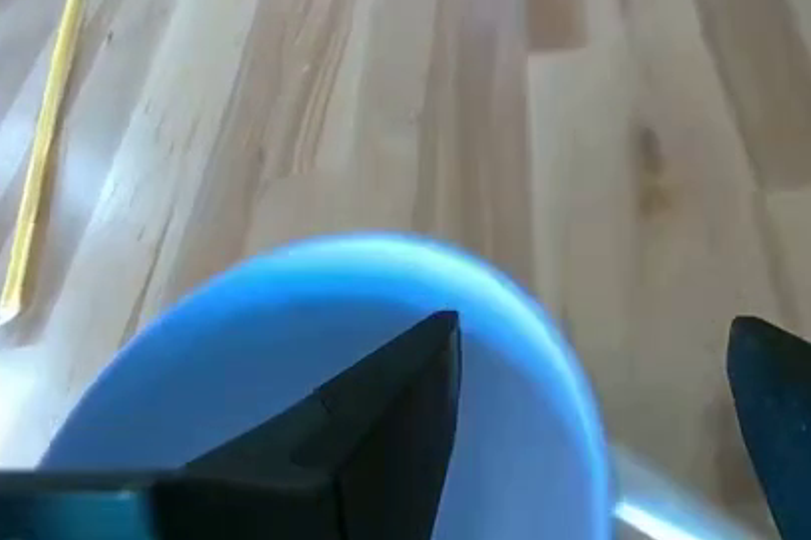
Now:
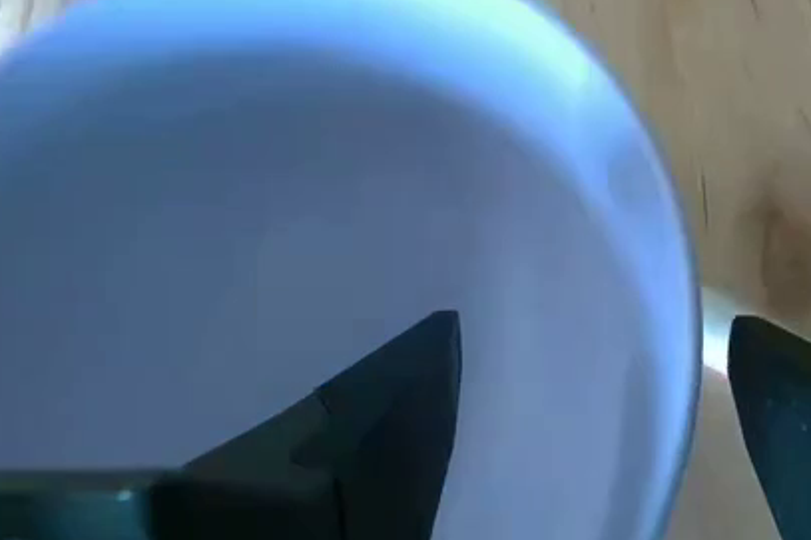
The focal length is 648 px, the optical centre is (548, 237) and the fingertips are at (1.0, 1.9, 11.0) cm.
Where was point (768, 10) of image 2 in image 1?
[725, 242]
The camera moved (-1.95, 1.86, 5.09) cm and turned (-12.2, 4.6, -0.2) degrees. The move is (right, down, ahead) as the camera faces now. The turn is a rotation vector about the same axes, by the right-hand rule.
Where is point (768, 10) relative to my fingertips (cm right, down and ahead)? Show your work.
Match in image 1: (725, 242)
Lens distortion: small
Without the rotation = (725, 242) rotated by (12.2, -4.6, 0.2) degrees = (673, 104)
Parallax in x = 673 - 768 = -95 px
Pixels from centre = 673 - 548 = 125 px
Depth = (focal length * move right - pixels from centre * move ahead) / parallax = (648 * (-1.95) - 125 * 5.09) / (-95) = (-1263.6 - 636.25) / (-95) = -1899.85 / (-95) = 20.0 cm
Right of the camera = (x - centre x) * depth / focal length = (768 - 548) * 20.0 / 648 = 6.8 cm
Down from the camera = (y - centre y) * depth / focal length = (10 - 237) * 20.0 / 648 = -7.0 cm
Offset = (right, down, depth) - fingertips = (6.8, -7.0, 20.0) - (1.0, 1.9, 11.0) = (5.8, -8.9, 9.0) cm
Between the fingers? no
